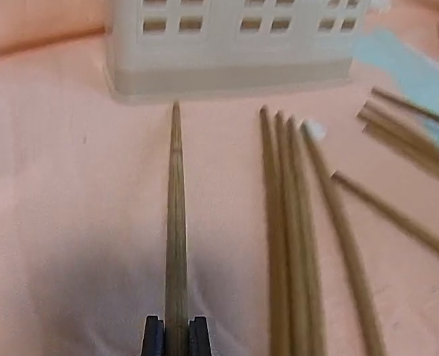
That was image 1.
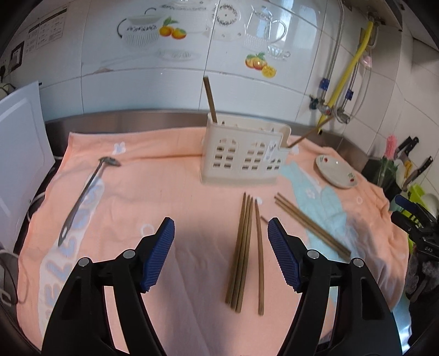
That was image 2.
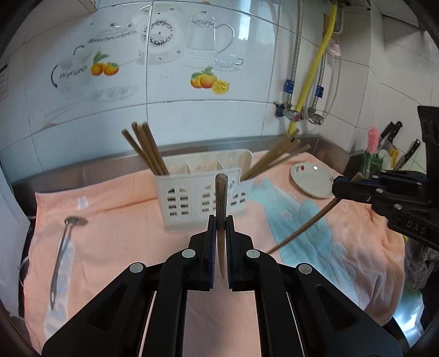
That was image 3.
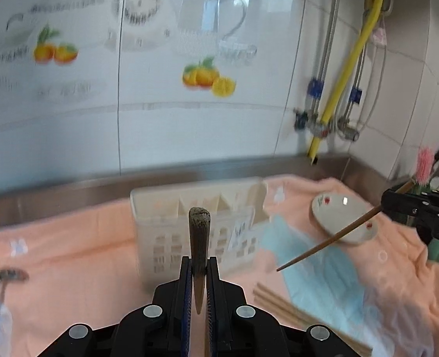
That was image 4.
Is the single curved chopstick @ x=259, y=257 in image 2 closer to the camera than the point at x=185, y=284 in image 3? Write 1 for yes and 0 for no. 0
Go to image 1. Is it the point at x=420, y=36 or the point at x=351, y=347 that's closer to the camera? the point at x=351, y=347
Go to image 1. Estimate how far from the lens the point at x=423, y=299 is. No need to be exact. approx. 19 centimetres
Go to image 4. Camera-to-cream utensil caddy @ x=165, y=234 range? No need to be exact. approx. 27 centimetres
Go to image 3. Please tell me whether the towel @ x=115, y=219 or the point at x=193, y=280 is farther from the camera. the towel @ x=115, y=219
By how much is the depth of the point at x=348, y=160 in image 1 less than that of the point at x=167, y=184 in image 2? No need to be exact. 9 centimetres
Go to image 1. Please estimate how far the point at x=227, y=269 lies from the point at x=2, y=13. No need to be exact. approx. 27 centimetres
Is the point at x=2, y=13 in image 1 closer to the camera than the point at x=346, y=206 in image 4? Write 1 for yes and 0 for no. 1
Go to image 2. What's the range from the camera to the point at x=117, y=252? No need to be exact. approx. 21 centimetres
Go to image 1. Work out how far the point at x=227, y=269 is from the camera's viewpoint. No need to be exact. approx. 18 centimetres
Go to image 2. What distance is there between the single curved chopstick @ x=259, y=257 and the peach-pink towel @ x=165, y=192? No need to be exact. approx. 22 centimetres
